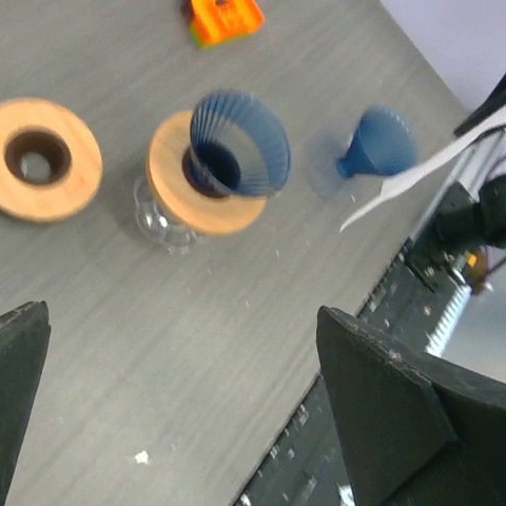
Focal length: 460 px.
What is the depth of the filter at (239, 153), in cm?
40.6
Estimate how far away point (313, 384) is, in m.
0.516
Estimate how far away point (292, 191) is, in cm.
57.7
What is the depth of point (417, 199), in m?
0.674
